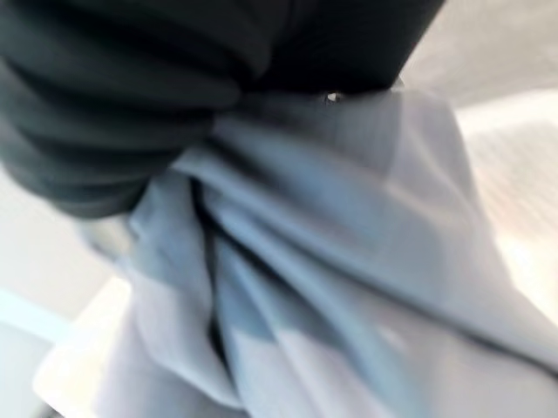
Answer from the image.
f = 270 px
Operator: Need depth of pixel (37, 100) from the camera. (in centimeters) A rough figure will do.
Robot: 6 cm
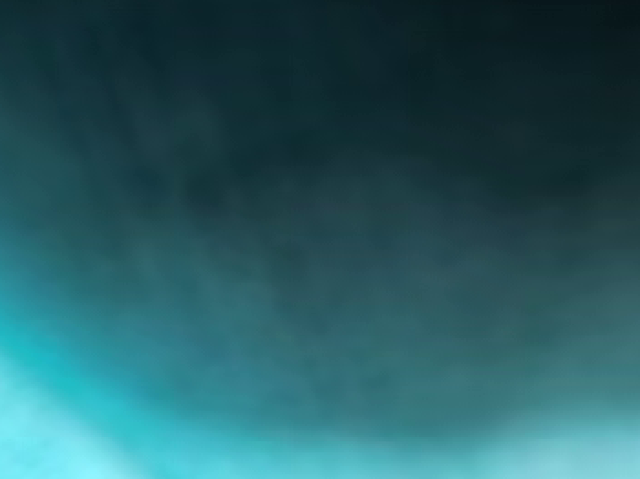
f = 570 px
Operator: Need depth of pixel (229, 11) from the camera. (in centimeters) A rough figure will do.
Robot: 5 cm
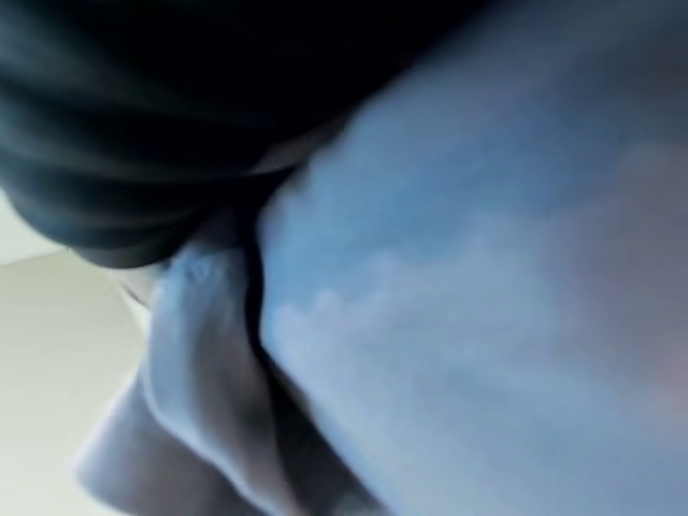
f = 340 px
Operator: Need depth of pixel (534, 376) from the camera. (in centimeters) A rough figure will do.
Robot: 6 cm
